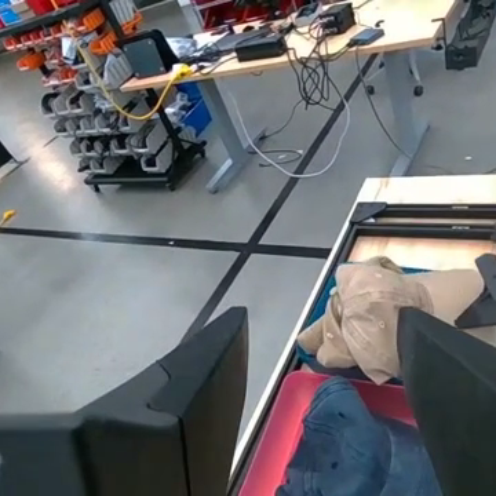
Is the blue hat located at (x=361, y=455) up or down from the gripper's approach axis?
down
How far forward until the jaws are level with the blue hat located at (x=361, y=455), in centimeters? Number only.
27.9
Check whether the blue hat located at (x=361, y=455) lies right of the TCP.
Yep
